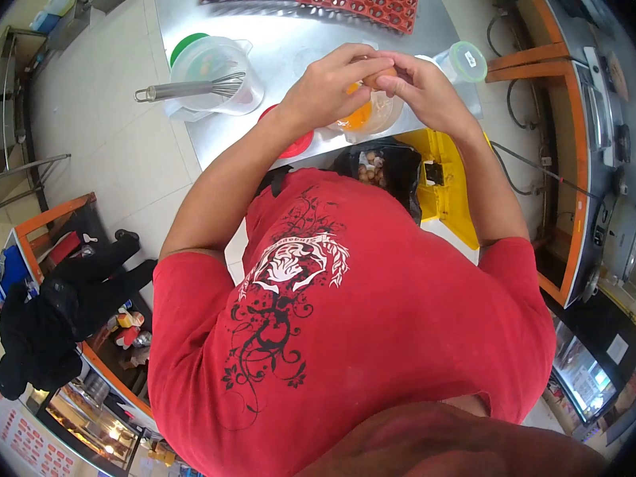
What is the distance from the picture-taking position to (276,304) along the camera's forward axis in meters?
0.200

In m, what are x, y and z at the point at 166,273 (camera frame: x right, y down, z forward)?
(-0.179, 0.043, 0.250)

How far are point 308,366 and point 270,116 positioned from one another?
272 mm

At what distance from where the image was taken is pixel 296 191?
16.05 inches

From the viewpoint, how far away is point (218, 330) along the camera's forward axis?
0.190 metres

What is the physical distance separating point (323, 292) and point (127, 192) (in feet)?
5.742

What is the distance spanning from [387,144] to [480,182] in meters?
0.562

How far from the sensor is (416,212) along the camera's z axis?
931mm

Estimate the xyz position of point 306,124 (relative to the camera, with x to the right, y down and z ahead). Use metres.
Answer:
(-0.013, -0.137, 0.273)

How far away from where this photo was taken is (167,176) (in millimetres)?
1549

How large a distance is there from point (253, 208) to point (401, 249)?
1.290 feet

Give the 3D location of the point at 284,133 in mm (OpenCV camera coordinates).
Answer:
(-40, -127, 275)

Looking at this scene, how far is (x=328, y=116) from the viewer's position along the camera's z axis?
27.0 cm

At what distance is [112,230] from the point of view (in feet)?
4.570

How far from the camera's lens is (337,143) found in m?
0.572

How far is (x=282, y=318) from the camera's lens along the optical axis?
190 mm
